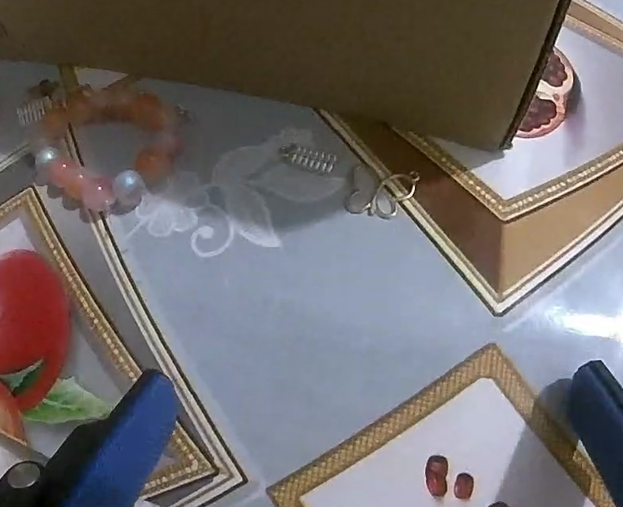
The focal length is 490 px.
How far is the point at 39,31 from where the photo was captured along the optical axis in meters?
0.168

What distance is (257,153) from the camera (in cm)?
14.9

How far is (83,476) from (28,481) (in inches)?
0.43

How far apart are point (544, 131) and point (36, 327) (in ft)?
0.561

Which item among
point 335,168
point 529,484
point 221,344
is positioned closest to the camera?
point 529,484

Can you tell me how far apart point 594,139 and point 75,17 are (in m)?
0.194

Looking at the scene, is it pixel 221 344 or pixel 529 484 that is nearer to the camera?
pixel 529 484

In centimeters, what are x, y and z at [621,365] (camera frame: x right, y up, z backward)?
(8.2, -3.1, -10.8)

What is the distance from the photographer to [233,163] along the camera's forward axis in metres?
0.148

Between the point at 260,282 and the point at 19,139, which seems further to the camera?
the point at 19,139

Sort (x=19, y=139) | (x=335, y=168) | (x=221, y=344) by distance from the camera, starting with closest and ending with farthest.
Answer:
(x=221, y=344)
(x=335, y=168)
(x=19, y=139)

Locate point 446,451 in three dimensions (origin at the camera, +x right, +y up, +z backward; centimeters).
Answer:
(3.1, -4.8, -10.7)

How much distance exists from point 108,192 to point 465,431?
0.126 m

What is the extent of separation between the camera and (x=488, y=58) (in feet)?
0.399

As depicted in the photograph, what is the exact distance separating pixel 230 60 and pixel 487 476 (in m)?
0.149

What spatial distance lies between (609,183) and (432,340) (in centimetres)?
7.8

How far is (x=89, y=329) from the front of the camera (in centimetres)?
12.8

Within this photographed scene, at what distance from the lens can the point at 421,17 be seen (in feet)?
0.388

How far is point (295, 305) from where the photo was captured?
127 millimetres

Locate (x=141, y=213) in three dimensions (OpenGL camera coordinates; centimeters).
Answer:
(-5.3, 1.2, -14.3)

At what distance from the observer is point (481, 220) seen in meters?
0.132

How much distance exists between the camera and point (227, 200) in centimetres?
14.2

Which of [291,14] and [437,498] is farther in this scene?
[291,14]
